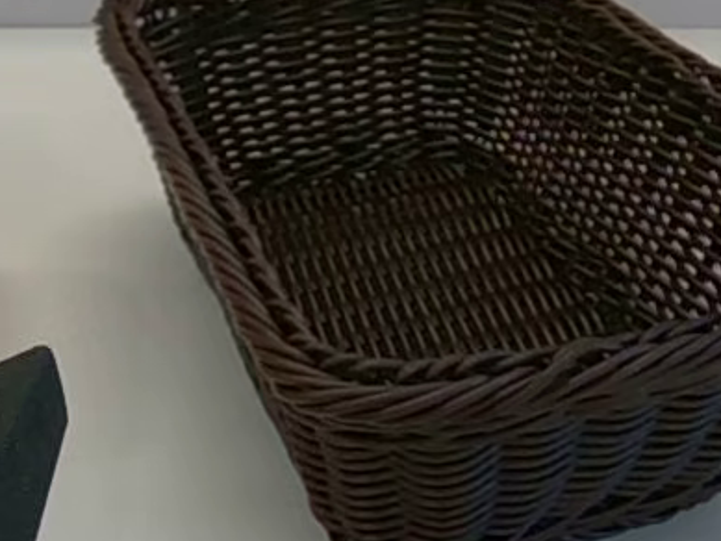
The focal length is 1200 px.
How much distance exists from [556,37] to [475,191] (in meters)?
0.075

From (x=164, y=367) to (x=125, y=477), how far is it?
0.203 feet

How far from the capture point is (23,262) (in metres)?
0.515

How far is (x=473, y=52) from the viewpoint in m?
0.538

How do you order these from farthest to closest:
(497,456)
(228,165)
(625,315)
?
(228,165) > (625,315) > (497,456)

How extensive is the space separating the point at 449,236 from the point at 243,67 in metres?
0.111

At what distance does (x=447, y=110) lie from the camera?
0.550m

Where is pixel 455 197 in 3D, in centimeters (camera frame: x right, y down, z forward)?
(4.2, -3.1, 53.1)

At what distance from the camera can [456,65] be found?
543 mm

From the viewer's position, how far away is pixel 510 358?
293 millimetres

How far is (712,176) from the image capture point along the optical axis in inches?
16.15

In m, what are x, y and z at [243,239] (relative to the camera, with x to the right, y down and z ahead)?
(-0.032, -0.008, 0.340)

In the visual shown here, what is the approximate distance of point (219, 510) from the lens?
1.233ft

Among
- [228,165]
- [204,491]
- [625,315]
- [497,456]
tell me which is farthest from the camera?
[228,165]

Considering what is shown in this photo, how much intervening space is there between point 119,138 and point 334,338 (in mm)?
224

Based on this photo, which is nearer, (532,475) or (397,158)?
(532,475)

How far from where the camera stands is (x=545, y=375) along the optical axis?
289 millimetres

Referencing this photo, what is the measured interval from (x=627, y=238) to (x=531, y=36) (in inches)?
4.20

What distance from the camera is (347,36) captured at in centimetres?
53.1

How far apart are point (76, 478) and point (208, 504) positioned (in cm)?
4.7

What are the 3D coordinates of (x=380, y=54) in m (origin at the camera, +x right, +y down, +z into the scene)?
(0.009, -0.092, 0.538)

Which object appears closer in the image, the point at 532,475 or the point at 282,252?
the point at 532,475
